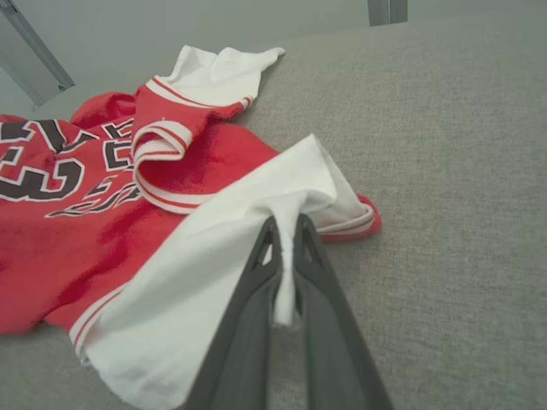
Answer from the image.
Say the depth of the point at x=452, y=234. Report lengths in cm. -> The point at x=452, y=234 sits about 13.3 centimetres away.
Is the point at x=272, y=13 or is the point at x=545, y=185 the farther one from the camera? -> The point at x=272, y=13 is deeper.
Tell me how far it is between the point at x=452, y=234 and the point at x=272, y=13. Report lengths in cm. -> I get 61.8 centimetres.
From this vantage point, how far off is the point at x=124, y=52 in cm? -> I'd estimate 79.8 centimetres.
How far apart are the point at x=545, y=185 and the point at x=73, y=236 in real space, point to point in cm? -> Around 24.6 centimetres, point to point.
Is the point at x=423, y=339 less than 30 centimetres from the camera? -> yes
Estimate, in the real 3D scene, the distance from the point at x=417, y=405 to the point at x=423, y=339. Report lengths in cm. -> Best guess: 2.2 centimetres.
